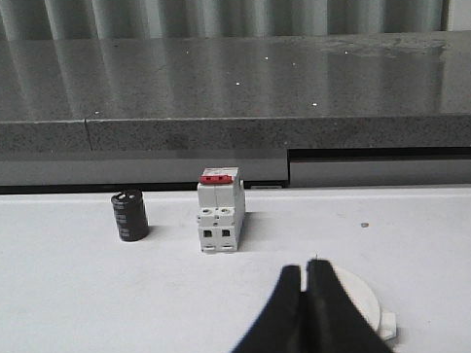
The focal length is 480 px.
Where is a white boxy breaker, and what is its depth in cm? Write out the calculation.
Pixel: (221, 210)
Endpoints: (221, 167), (221, 251)
Span in the image = 251 - 167 = 84 px
Physical span ≈ 8.3 cm
Distance from the camera = focal length * physical span / span in the image = 480 * 8.3 / 84 = 47.4 cm
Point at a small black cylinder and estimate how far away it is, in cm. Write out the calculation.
Pixel: (129, 216)
Endpoints: (125, 190), (136, 241)
Span in the image = sqrt((136 - 125)^2 + (241 - 190)^2) = 52 px
Physical span ≈ 5.3 cm
Distance from the camera = focal length * physical span / span in the image = 480 * 5.3 / 52 = 48.9 cm
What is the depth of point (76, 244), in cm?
49.7
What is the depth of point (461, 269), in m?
0.44
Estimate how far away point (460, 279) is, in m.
0.43
